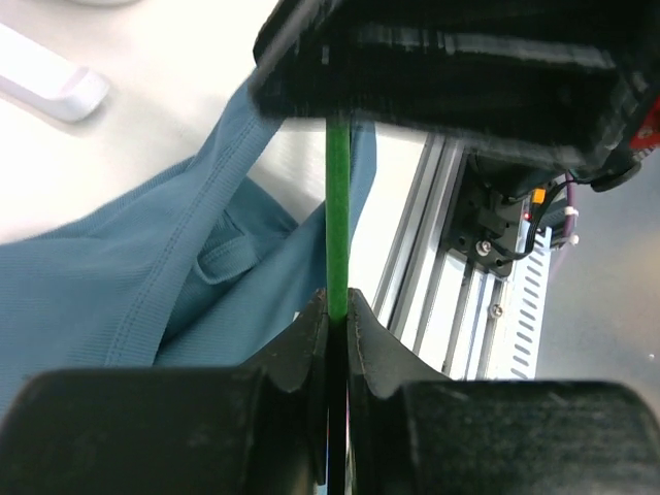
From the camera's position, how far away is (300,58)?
88 mm

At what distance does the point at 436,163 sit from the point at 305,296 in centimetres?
18.9

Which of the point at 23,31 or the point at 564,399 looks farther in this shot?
the point at 23,31

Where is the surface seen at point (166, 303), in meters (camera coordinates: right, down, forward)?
(-0.080, 0.026, 0.191)

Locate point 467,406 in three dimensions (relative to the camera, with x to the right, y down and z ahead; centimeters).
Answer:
(1.1, 1.3, 3.2)

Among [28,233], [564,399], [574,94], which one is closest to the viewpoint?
[564,399]

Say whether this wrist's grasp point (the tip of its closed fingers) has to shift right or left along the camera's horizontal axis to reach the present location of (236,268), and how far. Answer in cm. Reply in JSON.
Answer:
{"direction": "left", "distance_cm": 5.8}

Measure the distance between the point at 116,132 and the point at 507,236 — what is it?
317 mm

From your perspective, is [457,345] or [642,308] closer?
[457,345]

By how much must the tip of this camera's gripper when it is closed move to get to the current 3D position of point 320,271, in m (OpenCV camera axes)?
(-0.011, -0.004, 0.114)

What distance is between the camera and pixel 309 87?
0.308 feet

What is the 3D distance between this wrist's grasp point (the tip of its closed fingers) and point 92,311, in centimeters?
12.9

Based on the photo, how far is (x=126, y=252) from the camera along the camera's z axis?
21.0 centimetres

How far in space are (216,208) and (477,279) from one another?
23.3 cm

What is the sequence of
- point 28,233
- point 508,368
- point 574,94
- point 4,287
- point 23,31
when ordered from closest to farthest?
1. point 574,94
2. point 4,287
3. point 28,233
4. point 23,31
5. point 508,368

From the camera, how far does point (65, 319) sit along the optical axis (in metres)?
0.194

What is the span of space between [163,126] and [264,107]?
203 mm

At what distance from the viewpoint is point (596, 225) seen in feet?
1.408

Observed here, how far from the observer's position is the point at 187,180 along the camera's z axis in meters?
0.231

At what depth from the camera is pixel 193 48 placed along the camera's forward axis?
297 mm

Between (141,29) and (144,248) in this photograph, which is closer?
(144,248)

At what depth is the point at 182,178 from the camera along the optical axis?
23.6cm

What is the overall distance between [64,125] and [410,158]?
257mm

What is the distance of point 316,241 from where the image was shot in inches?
10.39

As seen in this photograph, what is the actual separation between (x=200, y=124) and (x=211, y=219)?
0.371 feet

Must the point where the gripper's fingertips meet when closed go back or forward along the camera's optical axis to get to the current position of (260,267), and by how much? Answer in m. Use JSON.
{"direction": "forward", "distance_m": 0.092}

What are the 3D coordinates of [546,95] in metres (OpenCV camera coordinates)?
(0.046, -0.033, 0.087)
